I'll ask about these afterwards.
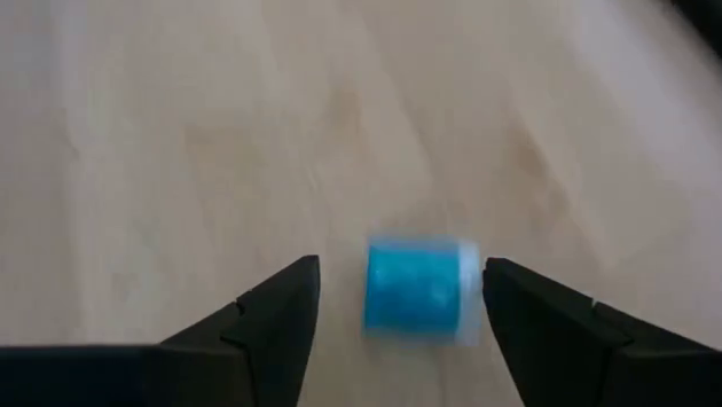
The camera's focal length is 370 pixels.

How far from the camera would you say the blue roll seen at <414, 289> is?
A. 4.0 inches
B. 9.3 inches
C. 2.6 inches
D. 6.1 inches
A
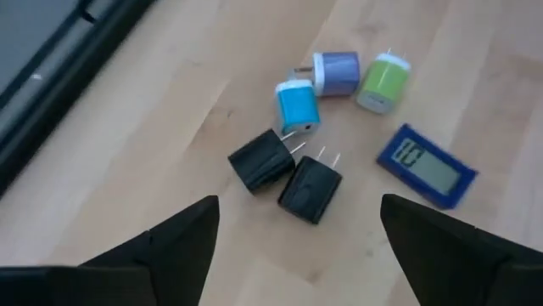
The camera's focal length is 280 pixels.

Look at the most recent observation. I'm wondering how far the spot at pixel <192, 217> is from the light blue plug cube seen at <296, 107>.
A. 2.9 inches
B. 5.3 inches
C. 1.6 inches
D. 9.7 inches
B
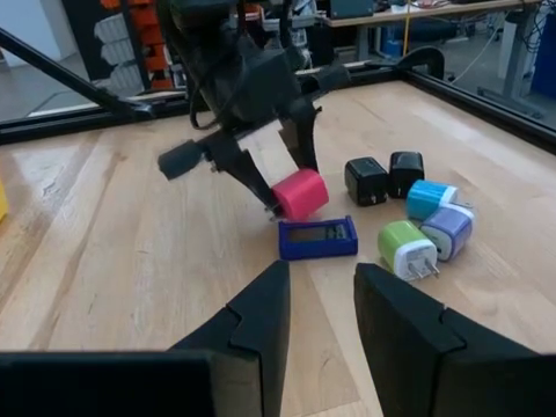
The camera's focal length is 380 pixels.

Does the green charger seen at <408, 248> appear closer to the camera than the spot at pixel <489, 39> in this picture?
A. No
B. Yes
B
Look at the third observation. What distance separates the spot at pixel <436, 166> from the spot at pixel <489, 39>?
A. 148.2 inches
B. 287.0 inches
A
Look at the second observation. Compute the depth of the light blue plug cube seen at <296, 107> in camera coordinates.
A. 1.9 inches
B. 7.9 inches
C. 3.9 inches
B
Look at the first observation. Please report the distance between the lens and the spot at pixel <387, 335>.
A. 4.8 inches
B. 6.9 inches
A
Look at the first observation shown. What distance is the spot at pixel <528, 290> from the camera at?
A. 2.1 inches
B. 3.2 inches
B
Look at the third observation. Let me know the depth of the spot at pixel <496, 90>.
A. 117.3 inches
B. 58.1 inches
A
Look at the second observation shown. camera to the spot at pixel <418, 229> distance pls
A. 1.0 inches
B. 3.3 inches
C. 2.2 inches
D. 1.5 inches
B
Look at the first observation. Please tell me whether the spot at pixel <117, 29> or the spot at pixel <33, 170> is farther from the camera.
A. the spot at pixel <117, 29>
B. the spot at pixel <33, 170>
A
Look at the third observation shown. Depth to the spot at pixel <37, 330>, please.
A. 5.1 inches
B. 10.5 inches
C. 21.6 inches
B
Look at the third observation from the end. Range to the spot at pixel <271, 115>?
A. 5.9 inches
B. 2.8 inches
A
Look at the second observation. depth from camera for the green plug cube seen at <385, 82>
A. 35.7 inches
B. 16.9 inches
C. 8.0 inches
C
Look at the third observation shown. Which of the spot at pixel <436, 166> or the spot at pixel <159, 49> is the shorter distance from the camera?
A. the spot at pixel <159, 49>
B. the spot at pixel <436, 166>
B
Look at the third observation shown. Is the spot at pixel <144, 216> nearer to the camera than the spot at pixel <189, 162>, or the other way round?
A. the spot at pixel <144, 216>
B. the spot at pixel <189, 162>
B
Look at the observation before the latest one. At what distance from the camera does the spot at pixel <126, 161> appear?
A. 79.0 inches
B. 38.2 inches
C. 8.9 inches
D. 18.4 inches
C
